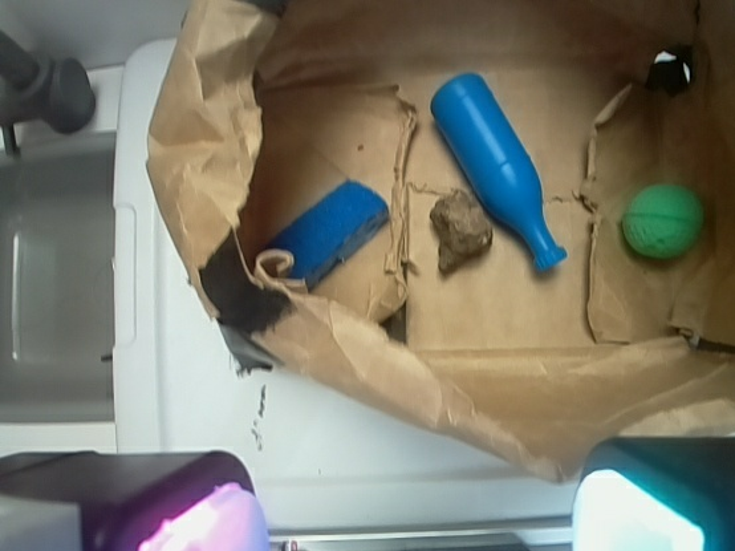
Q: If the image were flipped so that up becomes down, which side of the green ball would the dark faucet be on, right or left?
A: left
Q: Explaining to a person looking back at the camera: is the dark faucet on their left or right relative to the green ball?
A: right
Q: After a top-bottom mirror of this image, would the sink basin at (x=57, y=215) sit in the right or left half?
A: left
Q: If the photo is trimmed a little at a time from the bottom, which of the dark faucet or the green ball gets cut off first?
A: the green ball
